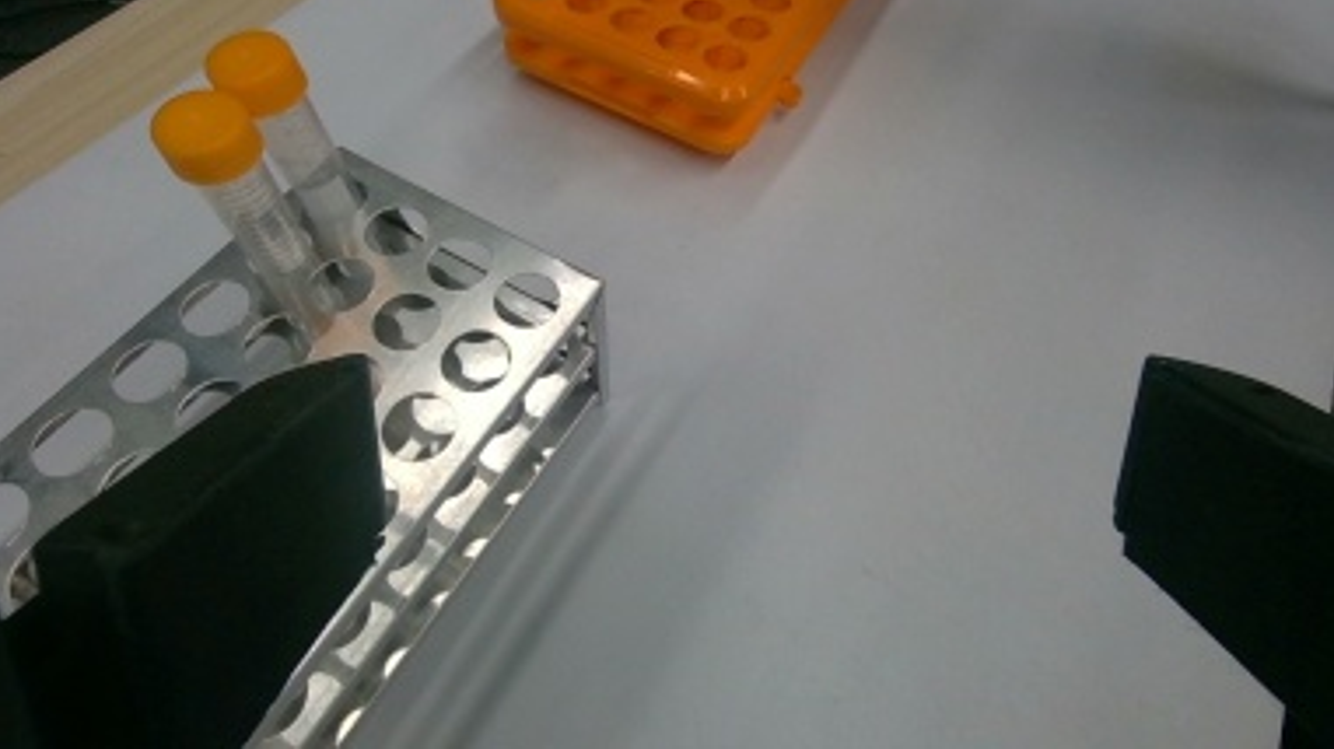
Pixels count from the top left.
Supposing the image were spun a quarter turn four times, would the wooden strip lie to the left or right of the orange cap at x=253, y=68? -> left
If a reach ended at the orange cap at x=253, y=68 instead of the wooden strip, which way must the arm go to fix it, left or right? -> left
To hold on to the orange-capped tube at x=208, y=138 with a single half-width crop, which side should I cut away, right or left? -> right
